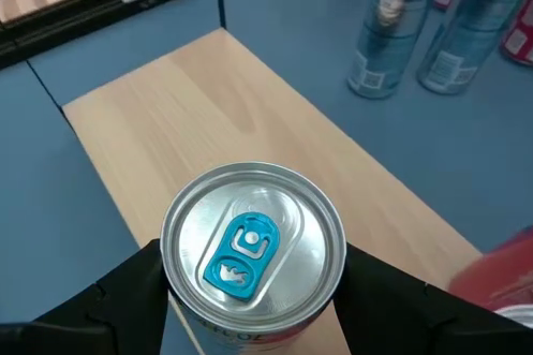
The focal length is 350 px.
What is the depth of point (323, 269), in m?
0.093
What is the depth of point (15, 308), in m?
0.290
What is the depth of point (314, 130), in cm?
30.5
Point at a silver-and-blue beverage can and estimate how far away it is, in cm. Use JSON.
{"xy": [394, 17], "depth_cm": 29.7}
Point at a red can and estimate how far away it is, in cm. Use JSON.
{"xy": [530, 41], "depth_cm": 35.9}
